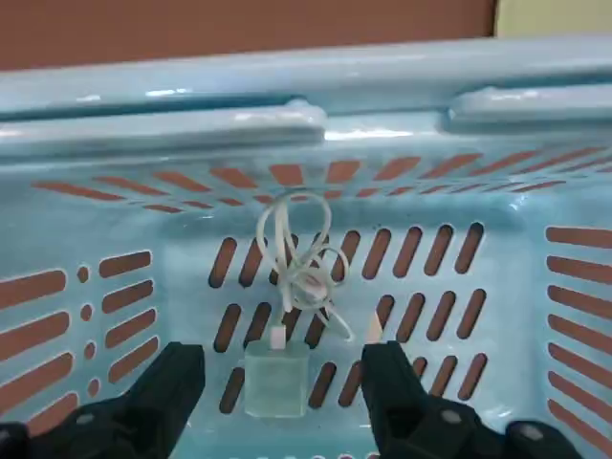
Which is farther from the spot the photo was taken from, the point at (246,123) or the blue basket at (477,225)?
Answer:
The blue basket at (477,225) is deeper.
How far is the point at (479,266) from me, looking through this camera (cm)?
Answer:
I'd say 26.2 cm.
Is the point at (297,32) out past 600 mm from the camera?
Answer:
Nope
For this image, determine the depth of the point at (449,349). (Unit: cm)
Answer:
It's roughly 26.6 cm from the lens.
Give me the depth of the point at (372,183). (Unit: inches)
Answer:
6.6 in from the camera.
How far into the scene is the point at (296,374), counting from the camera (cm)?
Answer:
24.0 cm or so.
